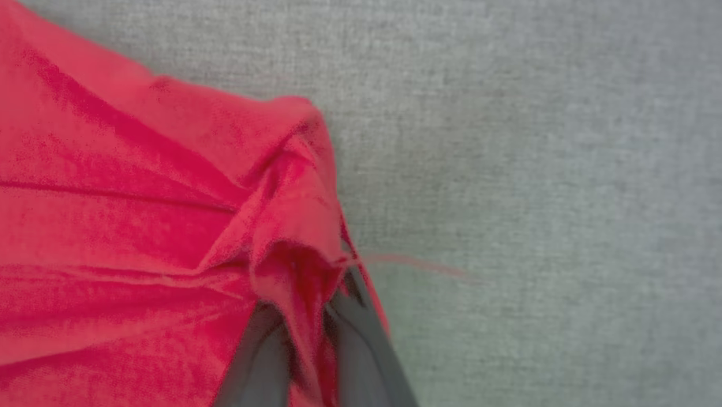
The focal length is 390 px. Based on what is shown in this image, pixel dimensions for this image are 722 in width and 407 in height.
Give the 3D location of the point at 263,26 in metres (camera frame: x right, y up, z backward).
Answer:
(-0.029, 0.052, -0.112)

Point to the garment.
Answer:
[43,222]

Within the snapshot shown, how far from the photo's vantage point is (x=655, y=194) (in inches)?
4.95

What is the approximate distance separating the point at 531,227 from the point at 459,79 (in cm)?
4.9

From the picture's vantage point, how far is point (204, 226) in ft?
0.343

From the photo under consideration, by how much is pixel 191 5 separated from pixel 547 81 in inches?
4.21

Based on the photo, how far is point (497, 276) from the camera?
4.73 inches

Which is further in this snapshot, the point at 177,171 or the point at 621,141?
the point at 621,141

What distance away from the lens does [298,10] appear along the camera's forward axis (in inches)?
4.46

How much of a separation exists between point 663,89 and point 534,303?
0.247ft

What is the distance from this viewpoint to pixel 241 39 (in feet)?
0.364

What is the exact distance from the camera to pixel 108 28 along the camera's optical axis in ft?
0.347

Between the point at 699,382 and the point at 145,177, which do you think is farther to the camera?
the point at 699,382

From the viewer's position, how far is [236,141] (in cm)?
10.1

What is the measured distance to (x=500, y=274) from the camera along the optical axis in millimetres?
120

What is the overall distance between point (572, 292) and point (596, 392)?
0.110 ft

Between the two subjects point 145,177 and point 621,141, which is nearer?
point 145,177

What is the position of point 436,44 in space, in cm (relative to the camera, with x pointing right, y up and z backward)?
(2.2, 4.6, -11.8)

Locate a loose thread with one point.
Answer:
(396, 258)
